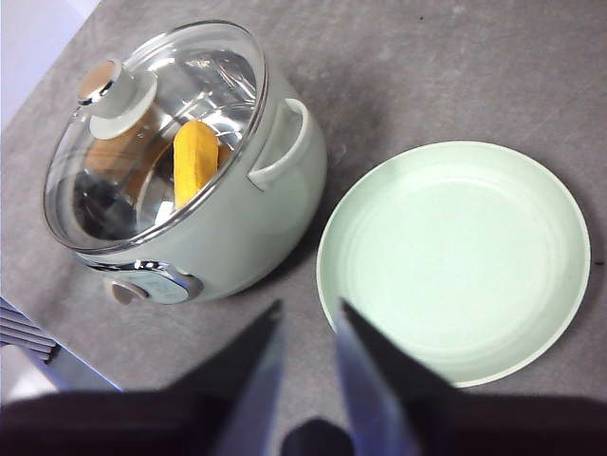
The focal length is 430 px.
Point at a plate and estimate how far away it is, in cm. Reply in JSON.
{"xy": [456, 246], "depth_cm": 34.1}
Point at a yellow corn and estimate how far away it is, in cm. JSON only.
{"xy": [194, 142], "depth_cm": 42.0}
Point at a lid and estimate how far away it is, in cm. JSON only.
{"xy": [199, 71], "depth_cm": 43.1}
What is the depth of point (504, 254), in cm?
32.3
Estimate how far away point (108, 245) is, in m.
0.32
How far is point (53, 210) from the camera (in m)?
0.38
